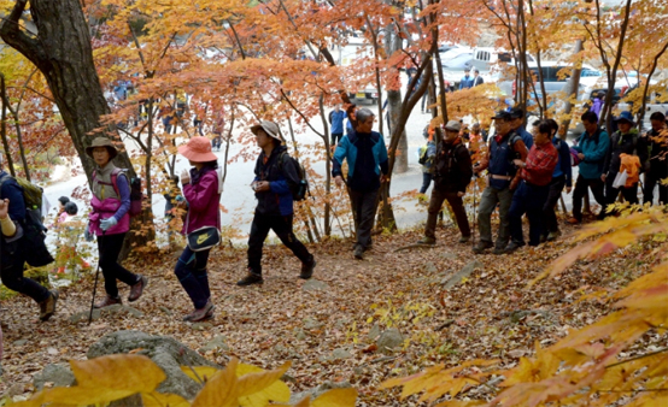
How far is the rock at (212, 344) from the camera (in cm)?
507.4
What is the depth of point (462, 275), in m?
6.09
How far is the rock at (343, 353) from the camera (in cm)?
472.7
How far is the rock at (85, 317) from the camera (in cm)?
614.8
